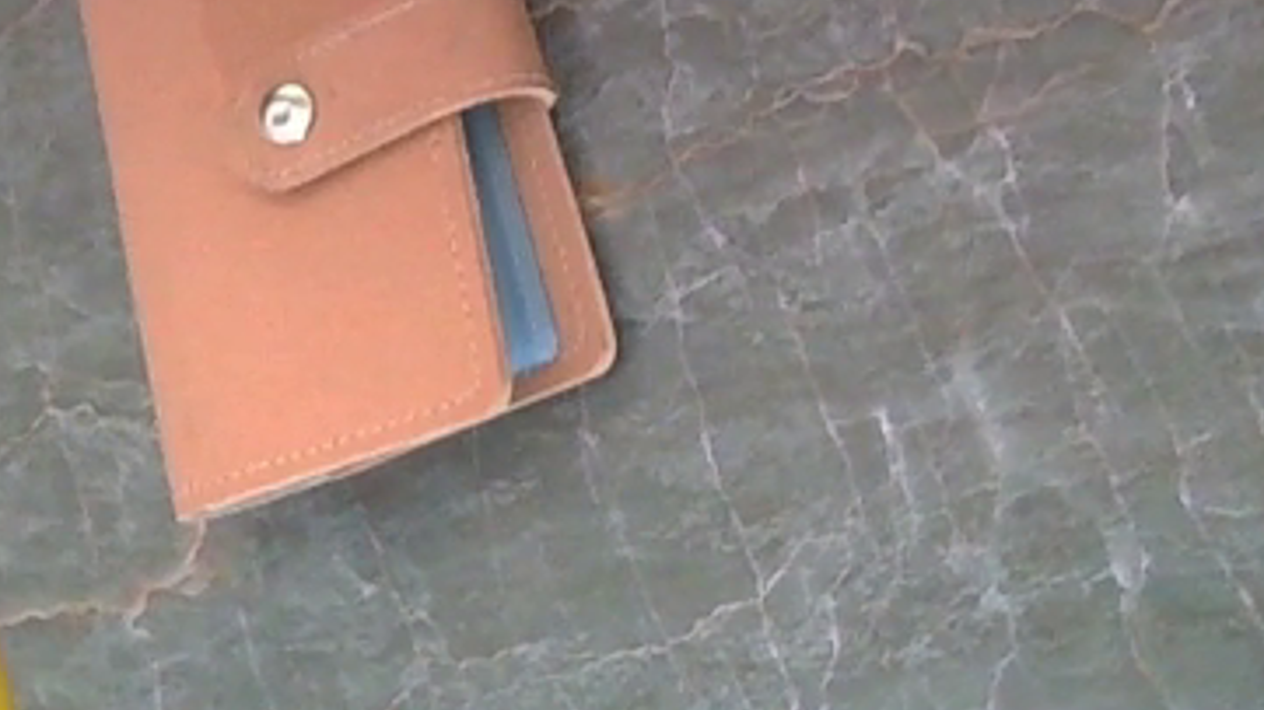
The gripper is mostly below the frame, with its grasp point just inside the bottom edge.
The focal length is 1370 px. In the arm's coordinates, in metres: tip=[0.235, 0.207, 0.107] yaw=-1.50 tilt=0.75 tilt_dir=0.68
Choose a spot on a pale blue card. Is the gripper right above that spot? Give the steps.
Pale blue card: pixel (498, 232)
Spot straight below the gripper: (1045, 548)
Offset right in the picture ≈ -0.079 m
Offset up in the picture ≈ 0.044 m
Picture right, in the arm's axes = (cos(yaw), sin(yaw)) = (cos(-1.50), sin(-1.50)) = (0.071, -0.997)
Picture up, in the arm's axes = (-sin(yaw), cos(yaw)) = (0.997, 0.071)
Move = offset right · picture right + offset up · picture up = -0.079 · (0.071, -0.997) + 0.044 · (0.997, 0.071) = (0.038, 0.082) m
New position = tip + move = (0.235, 0.207) + (0.038, 0.082) = (0.273, 0.289) m
Distance to move = √(0.038² + 0.082²) = 0.090 m
Lined up (within 0.02 m)? 0.090 ≥ 0.02, so no
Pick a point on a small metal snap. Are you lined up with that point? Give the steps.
Small metal snap: pixel (285, 106)
Spot straight below the gripper: (1045, 548)
Offset right in the picture ≈ -0.105 m
Offset up in the picture ≈ 0.063 m
Picture right, in the arm's axes = (cos(yaw), sin(yaw)) = (cos(-1.50), sin(-1.50)) = (0.071, -0.997)
Picture up, in the arm's axes = (-sin(yaw), cos(yaw)) = (0.997, 0.071)
Move = offset right · picture right + offset up · picture up = -0.105 · (0.071, -0.997) + 0.063 · (0.997, 0.071) = (0.055, 0.109) m
New position = tip + move = (0.235, 0.207) + (0.055, 0.109) = (0.290, 0.316) m
Distance to move = √(0.055² + 0.109²) = 0.122 m
Lined up (within 0.02 m)? 0.122 ≥ 0.02, so no
